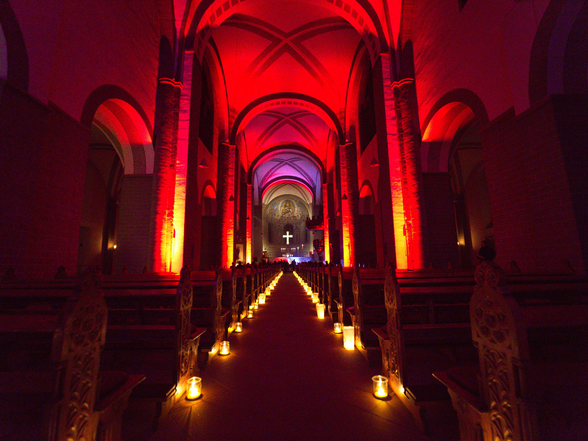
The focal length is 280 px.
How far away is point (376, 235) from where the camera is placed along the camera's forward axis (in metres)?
9.44

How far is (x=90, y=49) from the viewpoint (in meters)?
5.15

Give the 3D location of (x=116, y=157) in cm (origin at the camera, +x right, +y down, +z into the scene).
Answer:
(-750, -266, 1171)

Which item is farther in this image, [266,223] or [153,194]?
[266,223]

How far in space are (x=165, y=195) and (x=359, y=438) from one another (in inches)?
259

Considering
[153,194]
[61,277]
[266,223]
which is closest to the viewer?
[61,277]

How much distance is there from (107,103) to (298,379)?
23.3ft

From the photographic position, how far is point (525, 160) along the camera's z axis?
431 cm

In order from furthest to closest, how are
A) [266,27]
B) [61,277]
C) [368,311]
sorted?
[266,27]
[61,277]
[368,311]

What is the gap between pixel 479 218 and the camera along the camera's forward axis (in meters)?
11.7

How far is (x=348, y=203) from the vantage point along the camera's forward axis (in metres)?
11.6

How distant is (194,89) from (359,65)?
20.7 feet

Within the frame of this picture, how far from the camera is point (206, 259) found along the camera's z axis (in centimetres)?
1092

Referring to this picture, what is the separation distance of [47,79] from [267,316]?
4.89 metres

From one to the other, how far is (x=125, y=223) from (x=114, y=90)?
3.11 meters

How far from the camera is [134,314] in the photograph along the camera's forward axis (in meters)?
2.59

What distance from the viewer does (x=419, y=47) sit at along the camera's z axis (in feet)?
23.9

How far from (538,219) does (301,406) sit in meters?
4.43

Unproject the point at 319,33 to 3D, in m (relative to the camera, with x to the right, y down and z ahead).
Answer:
(0.92, -6.72, 10.00)

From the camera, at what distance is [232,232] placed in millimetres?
11629

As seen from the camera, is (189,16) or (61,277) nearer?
(61,277)

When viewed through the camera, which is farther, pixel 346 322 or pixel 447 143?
pixel 447 143

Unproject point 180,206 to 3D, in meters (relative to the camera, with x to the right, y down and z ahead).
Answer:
(-2.83, -0.34, 6.92)
